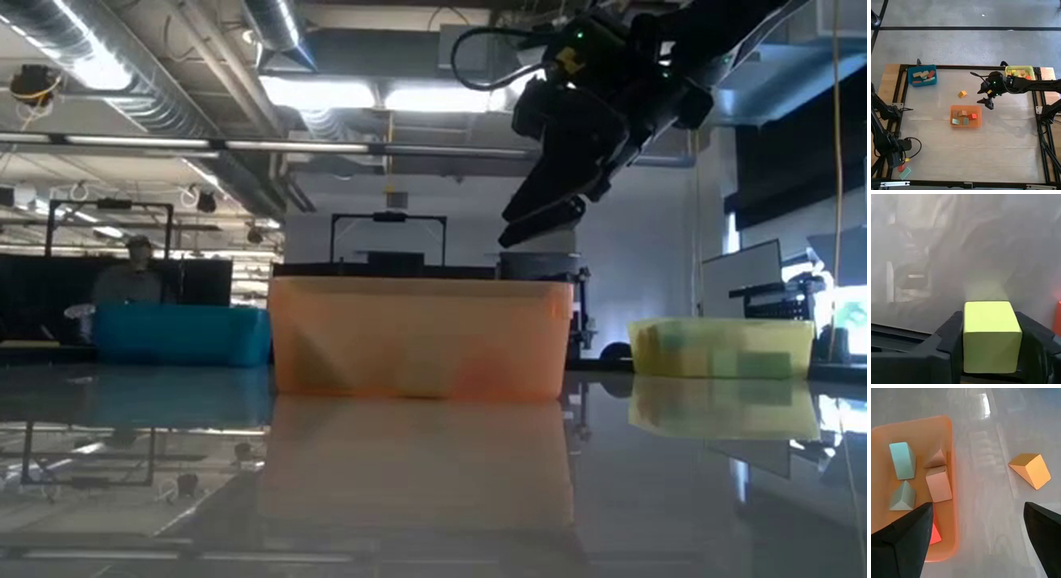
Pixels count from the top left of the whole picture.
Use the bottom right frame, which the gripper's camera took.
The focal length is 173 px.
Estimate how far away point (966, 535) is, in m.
0.23
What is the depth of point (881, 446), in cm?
26.4
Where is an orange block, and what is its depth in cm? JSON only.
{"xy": [1032, 469], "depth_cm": 23.1}
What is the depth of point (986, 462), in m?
0.28
